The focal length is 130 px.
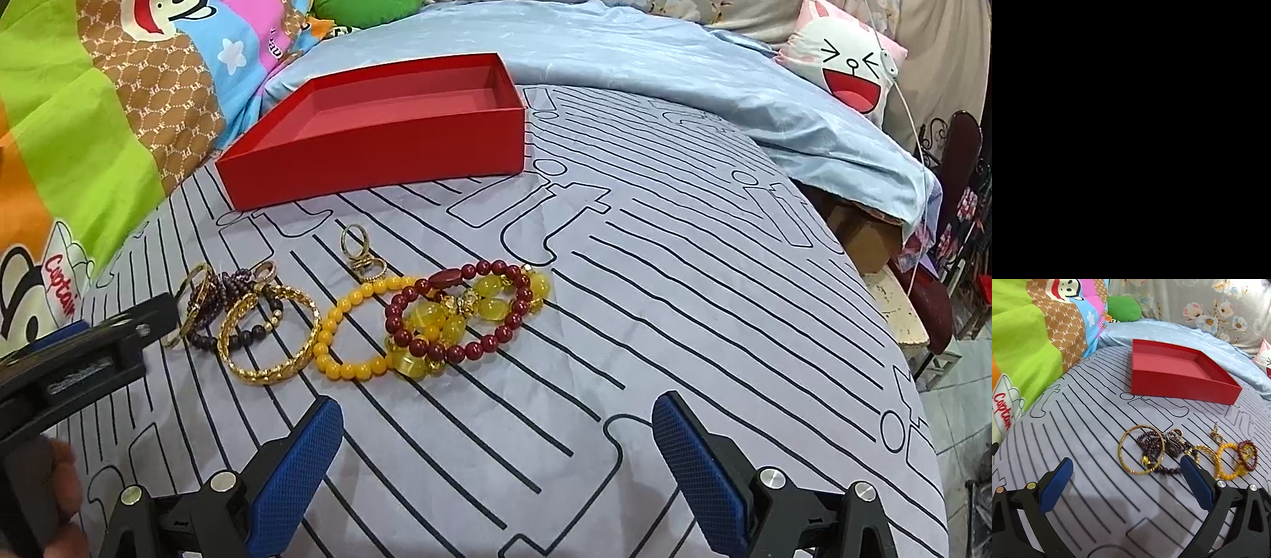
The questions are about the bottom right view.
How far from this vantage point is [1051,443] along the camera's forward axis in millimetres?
150

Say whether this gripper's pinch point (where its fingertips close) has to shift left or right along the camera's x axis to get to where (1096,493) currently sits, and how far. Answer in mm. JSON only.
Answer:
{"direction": "left", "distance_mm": 29}

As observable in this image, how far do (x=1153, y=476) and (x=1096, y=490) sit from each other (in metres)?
0.064

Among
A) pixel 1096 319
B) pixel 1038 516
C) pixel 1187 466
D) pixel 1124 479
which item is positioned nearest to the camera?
pixel 1038 516

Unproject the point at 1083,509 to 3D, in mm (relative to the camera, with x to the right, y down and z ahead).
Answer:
(-47, 92, 103)

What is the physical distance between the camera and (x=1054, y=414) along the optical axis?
7.22 inches

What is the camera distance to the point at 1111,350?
0.399m

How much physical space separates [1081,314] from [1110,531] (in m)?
0.498

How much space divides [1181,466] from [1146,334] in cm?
52.3

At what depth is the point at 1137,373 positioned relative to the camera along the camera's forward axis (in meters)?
0.199

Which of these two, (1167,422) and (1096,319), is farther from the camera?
(1096,319)

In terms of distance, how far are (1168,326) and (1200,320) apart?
0.366 metres

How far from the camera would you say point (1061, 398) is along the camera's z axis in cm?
21.0

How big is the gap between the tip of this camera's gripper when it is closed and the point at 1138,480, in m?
0.035

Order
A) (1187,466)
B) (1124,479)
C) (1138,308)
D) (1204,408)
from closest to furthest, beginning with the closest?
(1187,466) < (1124,479) < (1204,408) < (1138,308)

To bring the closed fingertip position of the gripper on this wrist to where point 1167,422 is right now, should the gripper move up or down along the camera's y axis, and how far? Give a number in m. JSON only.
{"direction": "up", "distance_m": 0.030}

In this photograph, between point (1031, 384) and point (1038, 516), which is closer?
point (1038, 516)

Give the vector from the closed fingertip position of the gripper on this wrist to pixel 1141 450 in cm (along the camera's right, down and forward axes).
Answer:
(1.9, 0.4, 2.9)

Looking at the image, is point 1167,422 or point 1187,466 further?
point 1167,422

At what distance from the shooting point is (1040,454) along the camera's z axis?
0.447ft

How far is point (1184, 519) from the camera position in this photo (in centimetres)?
10.0

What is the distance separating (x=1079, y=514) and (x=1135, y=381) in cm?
20.1

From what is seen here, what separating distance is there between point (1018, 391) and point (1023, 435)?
97mm

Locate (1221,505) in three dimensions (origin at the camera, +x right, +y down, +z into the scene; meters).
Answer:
(0.049, 0.046, 0.047)

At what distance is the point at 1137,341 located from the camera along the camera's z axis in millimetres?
363

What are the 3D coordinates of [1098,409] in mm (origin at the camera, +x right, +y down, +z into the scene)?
(-51, -14, 200)

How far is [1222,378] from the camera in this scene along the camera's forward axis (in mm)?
274
